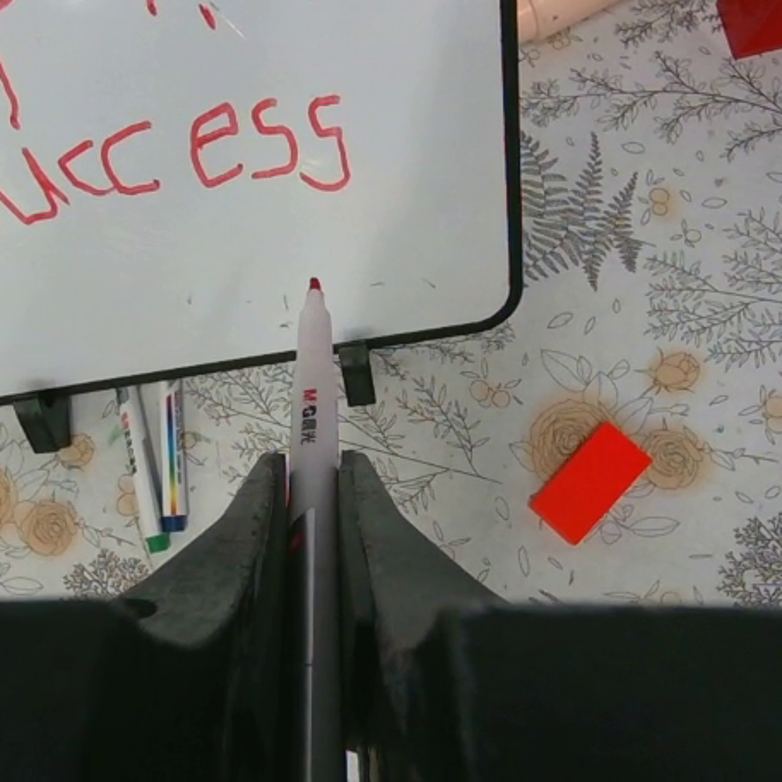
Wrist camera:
- Would the marker at (132, 414) have to shift right in the image to move horizontally toward the red block at (606, 464)? Answer in JSON.
- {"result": "yes"}
- Splitting the picture with one vertical line so the marker at (132, 414) and the red block at (606, 464) land on different sides, which side gets the red block at (606, 464): left or right? Answer in JSON.
- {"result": "right"}
